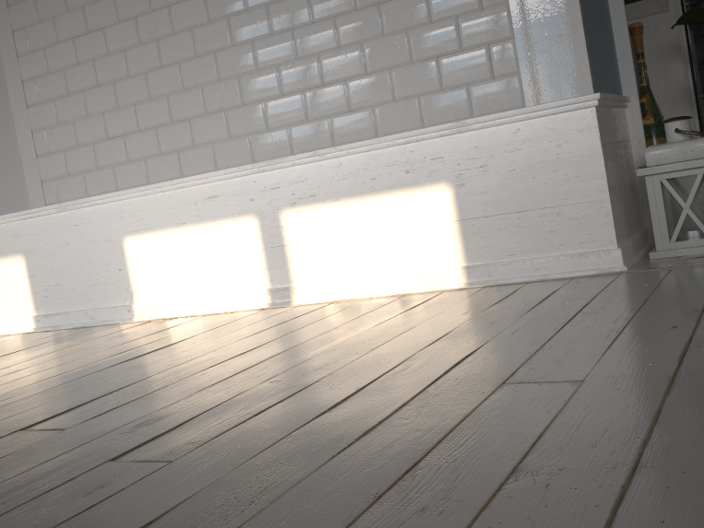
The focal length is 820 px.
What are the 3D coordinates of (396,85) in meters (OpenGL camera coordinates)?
(0.16, 0.66, -2.96)

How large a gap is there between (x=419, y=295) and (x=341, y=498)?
187 centimetres

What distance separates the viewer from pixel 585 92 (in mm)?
2647

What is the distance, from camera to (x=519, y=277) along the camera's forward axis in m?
2.86

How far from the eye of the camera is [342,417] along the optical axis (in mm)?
1536

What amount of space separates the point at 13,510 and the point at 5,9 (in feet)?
10.4

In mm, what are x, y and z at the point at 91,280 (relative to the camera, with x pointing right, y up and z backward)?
(-1229, -77, -3888)

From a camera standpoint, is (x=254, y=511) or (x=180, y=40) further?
(x=180, y=40)

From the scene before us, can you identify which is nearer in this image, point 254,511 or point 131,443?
point 254,511

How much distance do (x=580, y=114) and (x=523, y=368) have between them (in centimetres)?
132

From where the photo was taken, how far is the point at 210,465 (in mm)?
1391

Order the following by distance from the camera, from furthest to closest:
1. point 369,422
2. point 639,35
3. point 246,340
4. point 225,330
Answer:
point 639,35 > point 225,330 > point 246,340 > point 369,422

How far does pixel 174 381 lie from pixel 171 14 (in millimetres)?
1848

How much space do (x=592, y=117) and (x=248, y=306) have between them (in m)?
1.60

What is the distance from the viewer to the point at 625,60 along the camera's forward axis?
3119mm

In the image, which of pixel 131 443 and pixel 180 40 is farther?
pixel 180 40

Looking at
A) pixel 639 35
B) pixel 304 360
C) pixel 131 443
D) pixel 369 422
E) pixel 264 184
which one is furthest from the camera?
pixel 639 35

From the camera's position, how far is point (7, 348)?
3.57 metres

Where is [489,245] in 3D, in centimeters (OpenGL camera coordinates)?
(49, 7, -292)

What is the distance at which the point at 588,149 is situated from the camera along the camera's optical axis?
2.70m

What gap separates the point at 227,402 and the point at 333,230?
1.47m

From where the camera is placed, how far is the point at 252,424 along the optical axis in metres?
1.61

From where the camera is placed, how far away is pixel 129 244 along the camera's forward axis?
374 cm
